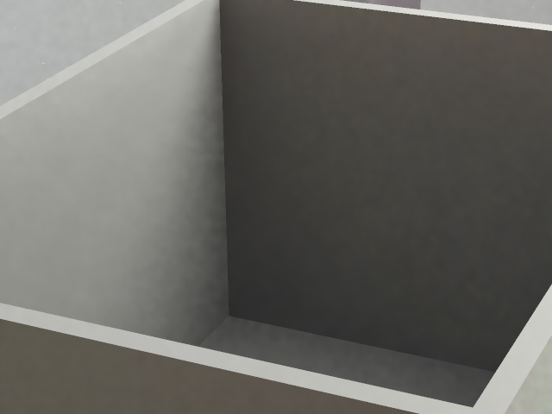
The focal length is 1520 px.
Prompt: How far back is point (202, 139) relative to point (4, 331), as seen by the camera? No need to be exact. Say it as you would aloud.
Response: Three hundred seventy-five millimetres

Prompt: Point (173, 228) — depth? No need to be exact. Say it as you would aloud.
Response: Eight hundred ninety-two millimetres

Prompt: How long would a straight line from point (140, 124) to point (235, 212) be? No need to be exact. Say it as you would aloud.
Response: One hundred thirty-seven millimetres

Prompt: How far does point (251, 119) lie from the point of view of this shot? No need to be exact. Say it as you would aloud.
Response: Nine hundred twenty millimetres

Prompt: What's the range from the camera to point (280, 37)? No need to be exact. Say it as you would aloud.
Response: Eight hundred ninety millimetres

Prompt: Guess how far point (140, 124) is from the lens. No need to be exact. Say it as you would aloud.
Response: Eight hundred thirty-four millimetres

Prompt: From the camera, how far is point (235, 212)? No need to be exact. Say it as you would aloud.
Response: Nine hundred fifty-two millimetres

